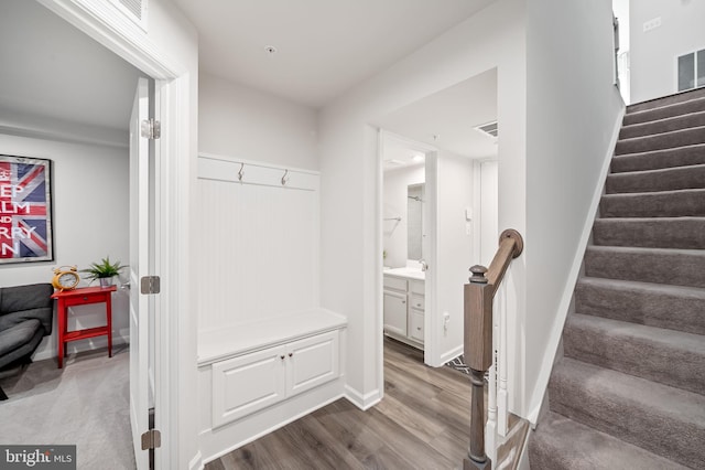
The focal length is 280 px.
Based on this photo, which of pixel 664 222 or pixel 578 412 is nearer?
pixel 578 412

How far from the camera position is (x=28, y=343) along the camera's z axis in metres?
2.46

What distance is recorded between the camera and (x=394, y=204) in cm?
416

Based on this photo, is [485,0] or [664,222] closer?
[485,0]

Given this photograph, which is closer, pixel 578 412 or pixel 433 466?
pixel 578 412

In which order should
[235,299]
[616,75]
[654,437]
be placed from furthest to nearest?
[616,75]
[235,299]
[654,437]

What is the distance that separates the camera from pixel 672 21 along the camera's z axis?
422cm

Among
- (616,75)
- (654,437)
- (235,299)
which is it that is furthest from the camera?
(616,75)

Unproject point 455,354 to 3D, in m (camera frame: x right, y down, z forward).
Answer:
(1.13, 1.31, 3.11)

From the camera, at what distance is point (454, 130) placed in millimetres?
2424

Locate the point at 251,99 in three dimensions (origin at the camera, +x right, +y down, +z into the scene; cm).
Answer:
(-83, -112, 234)

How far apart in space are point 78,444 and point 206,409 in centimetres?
94

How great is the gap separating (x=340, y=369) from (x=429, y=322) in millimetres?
1044

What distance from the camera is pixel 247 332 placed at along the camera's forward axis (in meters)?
2.10

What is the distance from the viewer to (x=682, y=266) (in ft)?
5.15

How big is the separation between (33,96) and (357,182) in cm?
297

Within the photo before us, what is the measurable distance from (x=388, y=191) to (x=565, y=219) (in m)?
2.68

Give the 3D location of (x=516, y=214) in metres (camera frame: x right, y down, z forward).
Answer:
(0.81, -0.10, 1.40)

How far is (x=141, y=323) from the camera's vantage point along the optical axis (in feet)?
4.64

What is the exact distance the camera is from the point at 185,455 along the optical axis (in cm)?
150

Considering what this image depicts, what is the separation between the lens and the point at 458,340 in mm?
3186

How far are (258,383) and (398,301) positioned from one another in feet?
6.47

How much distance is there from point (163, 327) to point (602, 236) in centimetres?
286
